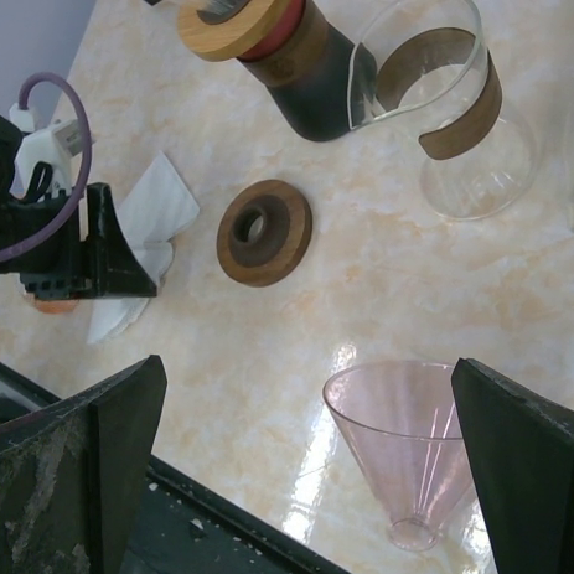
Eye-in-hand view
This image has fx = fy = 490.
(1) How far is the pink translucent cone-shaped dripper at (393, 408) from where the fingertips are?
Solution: Close to 21.4 cm.
